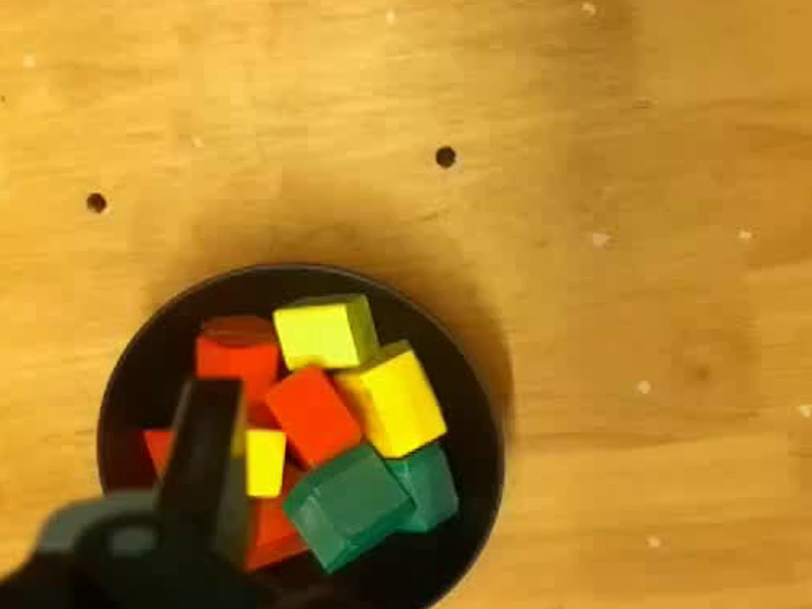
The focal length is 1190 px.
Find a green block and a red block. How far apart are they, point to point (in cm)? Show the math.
Green block: at (349, 504), depth: about 51.7 cm
Red block: at (313, 415), depth: about 51.3 cm
Offset across the image: about 4.2 cm
Depth offset = 51.7 - 51.3 = 0.4 cm
Distance = sqrt(offset across the image^2 + depth offset^2) = sqrt(4.2^2 + 0.4^2) = 4.2 cm
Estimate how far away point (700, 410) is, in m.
0.542
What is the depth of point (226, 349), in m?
0.518
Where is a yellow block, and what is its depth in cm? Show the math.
Position in the image: (384, 391)
Edge pixels: (372, 362), (419, 445)
Span in the image = sqrt((419 - 372)^2 + (445 - 362)^2) = 95 px
True span: about 4.2 cm
Depth = focal length * true span / span in the image = 1190 * 4.2 / 95 = 52.6 cm
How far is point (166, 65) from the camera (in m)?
0.522
